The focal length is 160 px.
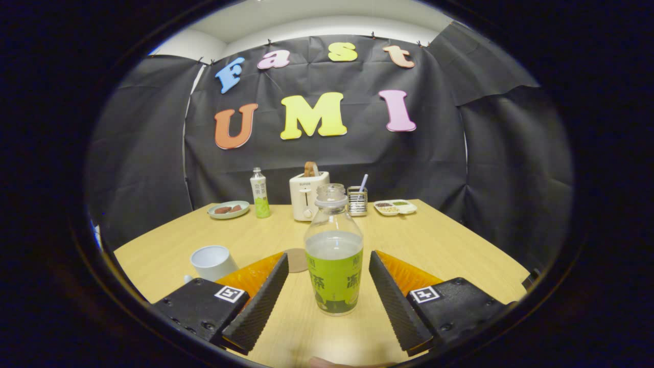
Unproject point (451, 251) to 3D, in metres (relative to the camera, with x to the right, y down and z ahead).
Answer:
(0.275, 0.168, 0.274)

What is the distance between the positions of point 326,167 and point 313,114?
0.331 metres

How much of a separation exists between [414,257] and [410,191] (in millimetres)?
568

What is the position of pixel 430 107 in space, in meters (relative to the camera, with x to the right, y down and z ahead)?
(0.558, -0.519, 0.696)

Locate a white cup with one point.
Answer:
(212, 261)

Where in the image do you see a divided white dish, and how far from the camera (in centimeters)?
(395,206), 59.1 centimeters

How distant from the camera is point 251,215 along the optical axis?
2.013 ft

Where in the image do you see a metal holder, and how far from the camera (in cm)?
(357, 201), 57.9 cm

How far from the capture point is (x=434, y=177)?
755 millimetres

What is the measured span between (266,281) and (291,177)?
0.740 m

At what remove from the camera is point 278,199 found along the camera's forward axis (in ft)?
2.693

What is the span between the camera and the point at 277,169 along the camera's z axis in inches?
31.46

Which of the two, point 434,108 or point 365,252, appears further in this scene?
point 434,108

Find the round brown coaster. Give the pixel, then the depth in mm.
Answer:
(296, 259), 316 mm

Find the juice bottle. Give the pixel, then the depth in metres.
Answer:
(333, 255), 0.133 metres

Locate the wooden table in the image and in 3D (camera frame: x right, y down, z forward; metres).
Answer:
(439, 246), at (0.261, 0.162, 0.310)

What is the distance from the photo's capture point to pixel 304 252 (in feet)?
1.137

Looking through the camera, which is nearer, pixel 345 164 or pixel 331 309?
pixel 331 309

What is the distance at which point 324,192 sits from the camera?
6.08 inches

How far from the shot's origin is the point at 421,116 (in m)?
0.716

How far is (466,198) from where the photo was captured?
0.725 m

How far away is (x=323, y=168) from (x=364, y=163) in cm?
19.9

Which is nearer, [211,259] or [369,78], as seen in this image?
[211,259]
